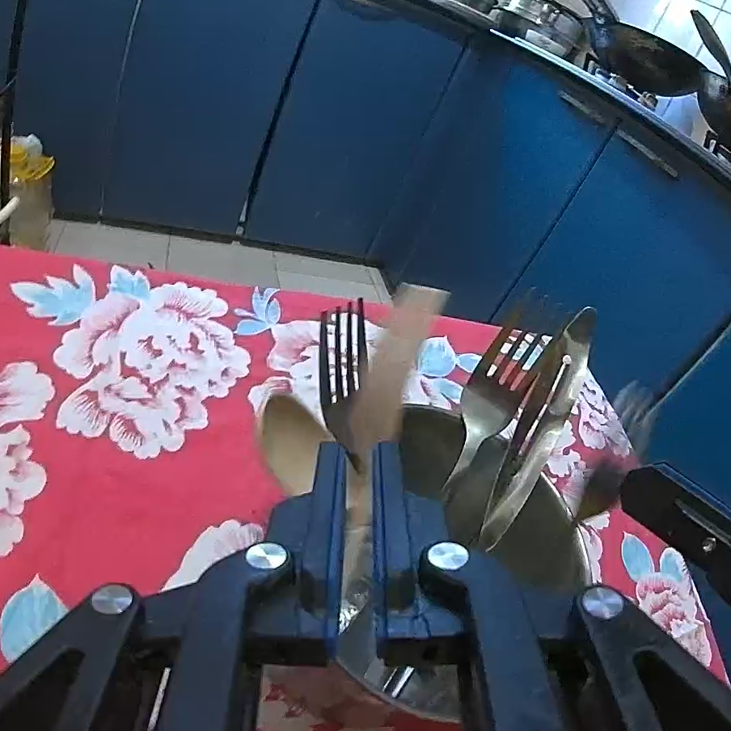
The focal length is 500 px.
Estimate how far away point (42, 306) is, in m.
0.25
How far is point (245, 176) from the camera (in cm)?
118.2
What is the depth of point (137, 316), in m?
0.28
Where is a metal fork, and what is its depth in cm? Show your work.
Pixel: (500, 382)
Endpoints: (467, 383), (517, 410)
Apparent span = √((517 - 467)² + (410 - 383)²) = 57 px
Physical span ≈ 2.4 cm
Distance = focal length × physical span / apparent span = 500 × 2.4 / 57 = 21.1 cm
